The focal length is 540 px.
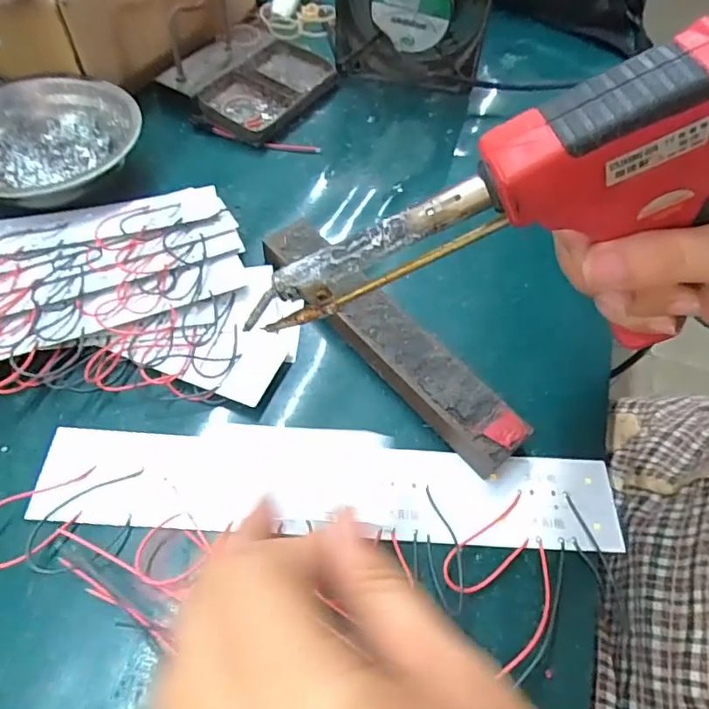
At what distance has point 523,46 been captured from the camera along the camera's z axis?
0.508 m

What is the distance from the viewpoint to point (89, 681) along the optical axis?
8.55 inches

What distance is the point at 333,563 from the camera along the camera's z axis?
0.145m

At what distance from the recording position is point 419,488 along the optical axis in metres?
0.269

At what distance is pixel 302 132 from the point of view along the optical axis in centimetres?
41.8

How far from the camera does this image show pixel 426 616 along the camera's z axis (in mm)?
139

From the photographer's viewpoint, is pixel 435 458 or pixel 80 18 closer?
pixel 435 458

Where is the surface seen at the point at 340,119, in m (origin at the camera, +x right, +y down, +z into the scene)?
(-0.012, -0.188, 0.433)

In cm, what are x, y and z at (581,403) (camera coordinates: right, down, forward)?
(12.4, 2.7, 29.6)

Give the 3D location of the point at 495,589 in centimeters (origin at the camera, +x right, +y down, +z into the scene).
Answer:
(6.4, 10.6, 24.5)

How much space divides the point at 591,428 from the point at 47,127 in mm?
419

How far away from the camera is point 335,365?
0.301m

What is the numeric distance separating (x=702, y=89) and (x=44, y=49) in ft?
1.327

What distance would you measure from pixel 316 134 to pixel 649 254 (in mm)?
291

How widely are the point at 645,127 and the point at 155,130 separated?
36.5 cm

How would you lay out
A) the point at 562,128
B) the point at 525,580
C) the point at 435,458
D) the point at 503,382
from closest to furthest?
the point at 562,128 → the point at 525,580 → the point at 435,458 → the point at 503,382

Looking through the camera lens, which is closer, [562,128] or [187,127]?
[562,128]

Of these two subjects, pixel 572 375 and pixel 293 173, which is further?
pixel 293 173

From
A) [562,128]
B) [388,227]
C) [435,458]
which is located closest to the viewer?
[562,128]

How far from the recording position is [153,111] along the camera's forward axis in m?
0.426

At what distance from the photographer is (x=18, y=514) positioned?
24.9cm

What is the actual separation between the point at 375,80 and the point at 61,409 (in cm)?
36.1

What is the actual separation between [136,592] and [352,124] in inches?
14.10
